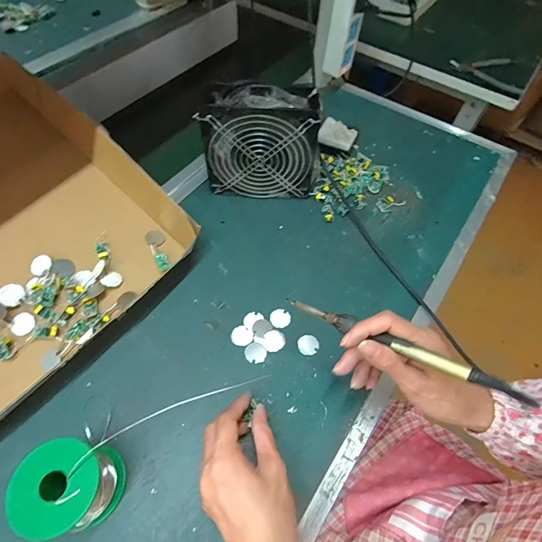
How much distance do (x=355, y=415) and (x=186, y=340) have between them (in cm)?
21.0

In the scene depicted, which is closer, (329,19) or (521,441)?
(521,441)

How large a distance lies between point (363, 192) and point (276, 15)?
591 mm

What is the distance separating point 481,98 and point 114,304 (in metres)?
0.814

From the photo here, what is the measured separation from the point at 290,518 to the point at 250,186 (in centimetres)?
40.4

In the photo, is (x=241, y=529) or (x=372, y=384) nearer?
(x=241, y=529)

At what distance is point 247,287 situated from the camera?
46.0 cm

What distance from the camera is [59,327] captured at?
40.1cm

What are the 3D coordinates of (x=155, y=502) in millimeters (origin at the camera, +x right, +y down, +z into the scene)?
(-110, 221, 334)

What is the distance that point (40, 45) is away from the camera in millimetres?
750

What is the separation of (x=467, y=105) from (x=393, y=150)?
338 mm

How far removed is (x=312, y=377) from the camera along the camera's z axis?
399 millimetres

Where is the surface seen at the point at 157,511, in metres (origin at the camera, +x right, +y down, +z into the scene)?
(-0.107, 0.227, 0.330)

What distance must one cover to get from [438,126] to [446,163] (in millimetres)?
93

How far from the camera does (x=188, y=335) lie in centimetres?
41.8

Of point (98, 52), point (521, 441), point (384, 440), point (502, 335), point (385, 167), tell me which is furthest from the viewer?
point (502, 335)

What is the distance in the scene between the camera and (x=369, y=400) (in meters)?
0.384

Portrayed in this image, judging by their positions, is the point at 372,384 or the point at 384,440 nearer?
the point at 372,384

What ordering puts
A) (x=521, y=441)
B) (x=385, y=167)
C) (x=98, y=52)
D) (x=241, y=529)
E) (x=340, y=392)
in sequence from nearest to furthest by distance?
(x=241, y=529) < (x=521, y=441) < (x=340, y=392) < (x=385, y=167) < (x=98, y=52)

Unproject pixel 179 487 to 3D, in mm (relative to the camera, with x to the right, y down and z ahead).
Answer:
(-90, 213, 343)

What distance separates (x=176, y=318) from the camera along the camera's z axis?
1.404 feet

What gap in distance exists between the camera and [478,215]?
53.2 centimetres

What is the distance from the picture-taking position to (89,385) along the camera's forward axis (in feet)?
1.266
